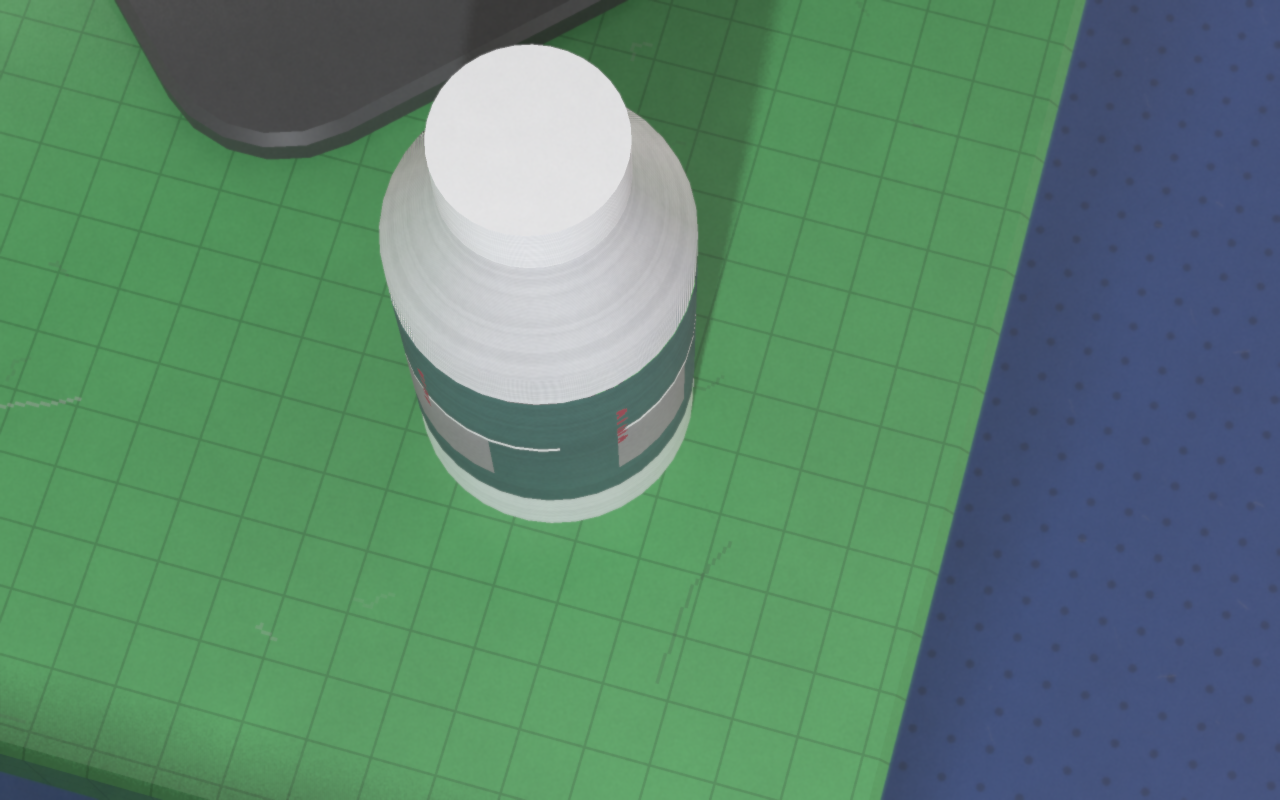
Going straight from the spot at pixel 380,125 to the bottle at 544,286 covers 12.2 centimetres.
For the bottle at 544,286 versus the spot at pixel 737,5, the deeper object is the spot at pixel 737,5.
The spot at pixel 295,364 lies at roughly 52.7 centimetres from the camera.
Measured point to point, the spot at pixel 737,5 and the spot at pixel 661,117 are 2.8 centimetres apart.
